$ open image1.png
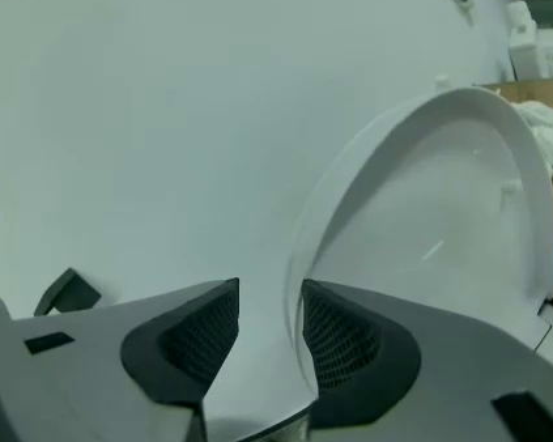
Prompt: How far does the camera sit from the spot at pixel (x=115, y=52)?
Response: Roughly 21.8 cm

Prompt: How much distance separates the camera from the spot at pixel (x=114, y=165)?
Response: Roughly 28.9 cm

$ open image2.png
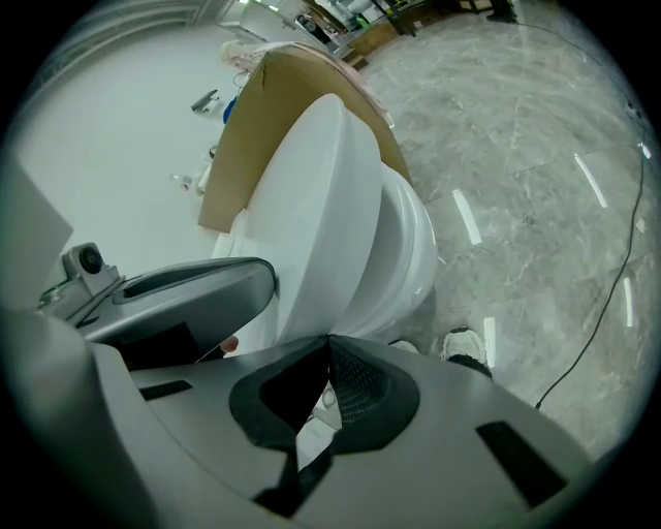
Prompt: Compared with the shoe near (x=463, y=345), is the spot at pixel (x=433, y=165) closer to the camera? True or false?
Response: False

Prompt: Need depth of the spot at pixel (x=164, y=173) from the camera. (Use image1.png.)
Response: Roughly 31.9 cm

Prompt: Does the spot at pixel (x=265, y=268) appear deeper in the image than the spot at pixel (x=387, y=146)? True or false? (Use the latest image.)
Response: False

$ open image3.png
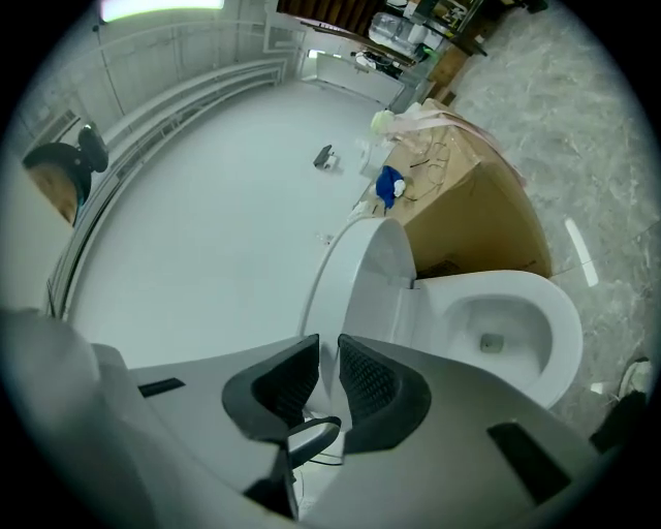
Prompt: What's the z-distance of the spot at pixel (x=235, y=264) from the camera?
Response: Roughly 77.7 cm

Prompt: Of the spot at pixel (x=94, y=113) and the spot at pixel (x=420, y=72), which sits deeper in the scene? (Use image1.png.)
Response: The spot at pixel (x=420, y=72)

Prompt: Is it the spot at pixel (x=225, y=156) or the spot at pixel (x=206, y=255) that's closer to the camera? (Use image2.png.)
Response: The spot at pixel (x=225, y=156)

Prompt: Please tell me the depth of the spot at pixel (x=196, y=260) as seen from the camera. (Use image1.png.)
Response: Roughly 38.4 cm

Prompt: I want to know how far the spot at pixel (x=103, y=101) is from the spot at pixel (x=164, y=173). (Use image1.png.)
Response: Roughly 18.3 cm

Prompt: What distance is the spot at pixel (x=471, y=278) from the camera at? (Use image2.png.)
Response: Roughly 39.8 cm

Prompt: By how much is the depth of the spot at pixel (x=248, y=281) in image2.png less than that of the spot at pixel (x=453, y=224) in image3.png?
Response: 24.3 cm

